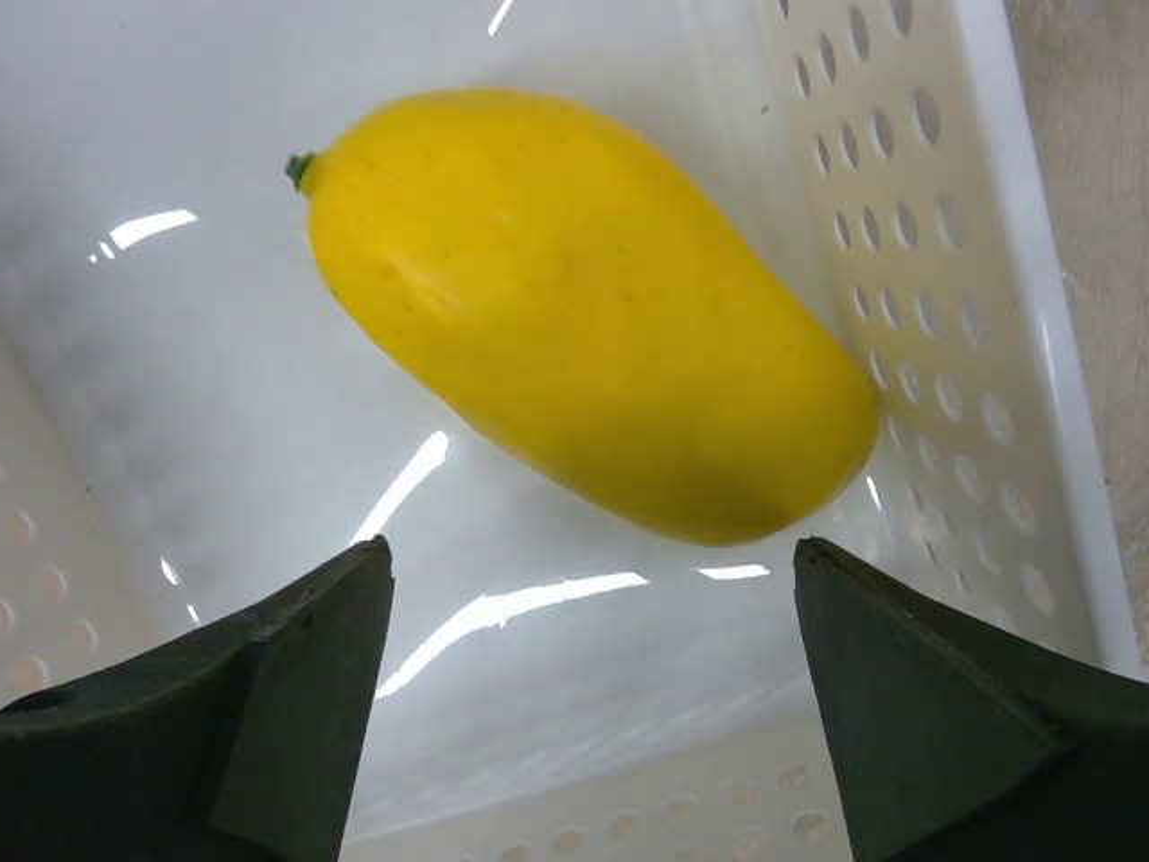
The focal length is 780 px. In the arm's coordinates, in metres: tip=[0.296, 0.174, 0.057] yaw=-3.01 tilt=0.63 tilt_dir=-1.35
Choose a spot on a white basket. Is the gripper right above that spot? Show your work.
White basket: at (923, 234)
Going straight down, the gripper lands at: (606, 516)
Offset right in the picture ≈ 0.052 m
Offset up in the picture ≈ 0.062 m
Picture right, in the arm's axes = (cos(yaw), sin(yaw)) = (cos(-3.01), sin(-3.01)) = (-0.991, -0.131)
Picture up, in the arm's axes = (-sin(yaw), cos(yaw)) = (0.131, -0.991)
Move = offset right × picture right + offset up × picture up = 0.052 × (-0.991, -0.131) + 0.062 × (0.131, -0.991) = (-0.043, -0.068) m
Target = tip + move = (0.296, 0.174) + (-0.043, -0.068) = (0.253, 0.106) m
Length of the move = √((-0.043)² + (-0.068)²) = 0.080 m
Lined up (within 0.02 m)? 0.080 ≥ 0.02, so no
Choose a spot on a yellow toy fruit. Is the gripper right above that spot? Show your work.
Yellow toy fruit: at (591, 306)
Going straight down, the gripper lands at: (606, 516)
Offset right in the picture ≈ 0.000 m
Offset up in the picture ≈ 0.050 m
Picture right, in the arm's axes = (cos(yaw), sin(yaw)) = (cos(-3.01), sin(-3.01)) = (-0.991, -0.131)
Picture up, in the arm's axes = (-sin(yaw), cos(yaw)) = (0.131, -0.991)
Move = offset right × picture right + offset up × picture up = 0.000 × (-0.991, -0.131) + 0.050 × (0.131, -0.991) = (0.007, -0.050) m
Target = tip + move = (0.296, 0.174) + (0.007, -0.050) = (0.303, 0.124) m
Length of the move = √(0.007² + (-0.050)²) = 0.050 m
Lined up (within 0.02 m)? 0.050 ≥ 0.02, so no
